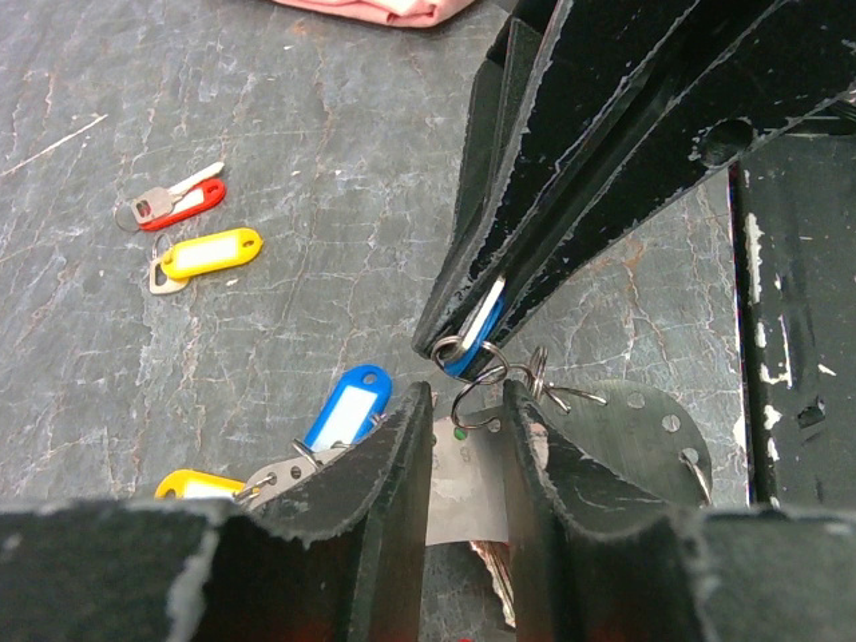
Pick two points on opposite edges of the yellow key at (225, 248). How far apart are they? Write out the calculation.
Real size ~ 5.0 cm
Endpoints: (161, 267), (261, 239)
Size in pixels = sqrt((261 - 161)**2 + (267 - 239)**2) = 104 px
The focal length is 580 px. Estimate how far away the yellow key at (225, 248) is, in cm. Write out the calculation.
Distance from the camera = focal length * real size / size in pixels = 580 * 5.0 / 104 = 27.9 cm
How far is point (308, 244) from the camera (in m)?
0.279
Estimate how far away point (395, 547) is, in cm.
7.4
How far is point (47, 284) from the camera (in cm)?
28.9
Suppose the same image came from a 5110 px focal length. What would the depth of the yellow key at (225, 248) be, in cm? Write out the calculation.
Distance from the camera = focal length * real size / size in pixels = 5110 * 5.0 / 104 = 245.7 cm
